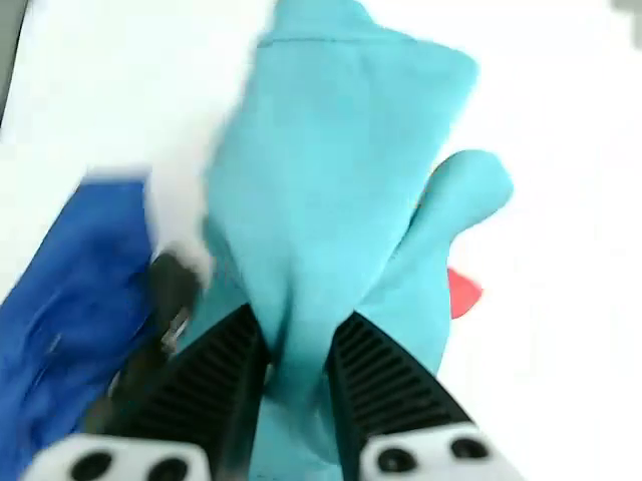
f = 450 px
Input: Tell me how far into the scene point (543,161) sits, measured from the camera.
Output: Roughly 324 mm from the viewpoint.
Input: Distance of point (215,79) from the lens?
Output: Somewhere near 420 mm.
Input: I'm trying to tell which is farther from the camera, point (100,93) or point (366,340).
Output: Point (100,93) is more distant.
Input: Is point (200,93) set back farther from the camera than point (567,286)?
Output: Yes
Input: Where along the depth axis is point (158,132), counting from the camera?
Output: 426 mm from the camera.
